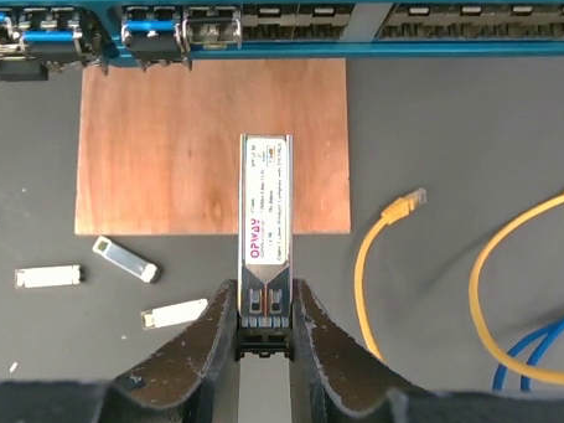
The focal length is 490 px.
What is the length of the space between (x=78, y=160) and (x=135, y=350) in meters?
0.163

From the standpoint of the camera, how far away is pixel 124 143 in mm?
398

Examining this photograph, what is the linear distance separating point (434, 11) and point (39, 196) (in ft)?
1.196

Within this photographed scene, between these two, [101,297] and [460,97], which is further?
[460,97]

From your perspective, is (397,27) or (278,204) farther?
(397,27)

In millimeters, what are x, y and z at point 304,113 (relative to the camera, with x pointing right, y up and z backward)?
(18, 81, -406)

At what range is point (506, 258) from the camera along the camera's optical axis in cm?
40.2

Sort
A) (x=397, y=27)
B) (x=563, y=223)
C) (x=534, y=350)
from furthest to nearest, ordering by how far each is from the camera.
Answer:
(x=563, y=223) → (x=534, y=350) → (x=397, y=27)

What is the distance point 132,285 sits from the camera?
1.281ft

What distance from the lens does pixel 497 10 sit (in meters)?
0.131

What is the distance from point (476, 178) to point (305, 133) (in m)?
0.150

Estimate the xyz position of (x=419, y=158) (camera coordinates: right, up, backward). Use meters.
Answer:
(0.116, 0.045, -0.413)

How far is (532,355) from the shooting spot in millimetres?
371

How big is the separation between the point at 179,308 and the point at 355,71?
0.248 m

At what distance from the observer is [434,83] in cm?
42.3

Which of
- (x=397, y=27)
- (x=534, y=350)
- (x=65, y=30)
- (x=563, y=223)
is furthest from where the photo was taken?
(x=563, y=223)

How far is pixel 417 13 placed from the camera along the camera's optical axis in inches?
5.10

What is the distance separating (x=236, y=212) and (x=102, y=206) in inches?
4.24

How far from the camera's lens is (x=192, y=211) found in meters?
0.391

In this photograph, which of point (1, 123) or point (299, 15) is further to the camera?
point (1, 123)

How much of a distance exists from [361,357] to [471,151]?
36.7 cm

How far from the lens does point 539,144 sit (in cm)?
41.7

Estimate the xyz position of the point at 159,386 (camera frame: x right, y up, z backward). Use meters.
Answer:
(-0.018, -0.026, -0.072)
